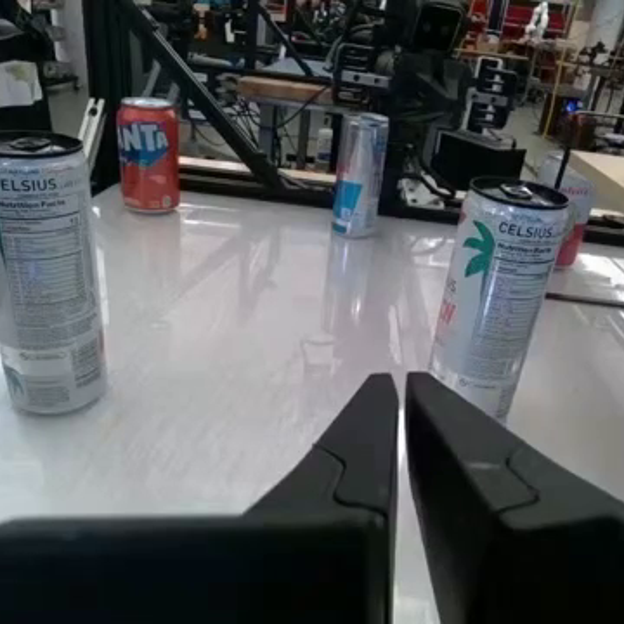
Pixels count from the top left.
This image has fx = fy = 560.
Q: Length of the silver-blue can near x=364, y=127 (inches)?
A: Roughly 5.4 inches.
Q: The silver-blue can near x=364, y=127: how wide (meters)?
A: 0.049 meters wide.
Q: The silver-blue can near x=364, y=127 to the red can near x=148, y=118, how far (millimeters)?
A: I get 233 millimeters.
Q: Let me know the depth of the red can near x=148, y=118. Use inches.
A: Its depth is about 23.6 inches.
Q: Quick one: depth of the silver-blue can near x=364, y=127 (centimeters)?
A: Roughly 60.9 centimeters.
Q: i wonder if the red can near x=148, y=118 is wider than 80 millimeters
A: Nope.
